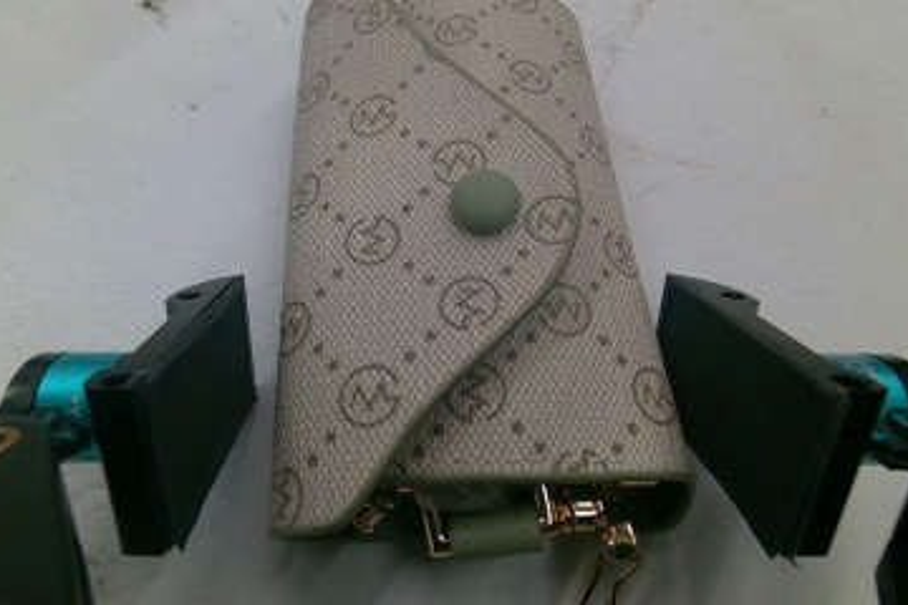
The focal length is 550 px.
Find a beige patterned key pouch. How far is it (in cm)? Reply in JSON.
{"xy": [475, 407], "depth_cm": 7.6}
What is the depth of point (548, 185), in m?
0.085
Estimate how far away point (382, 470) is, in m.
0.070
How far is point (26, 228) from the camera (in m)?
0.119
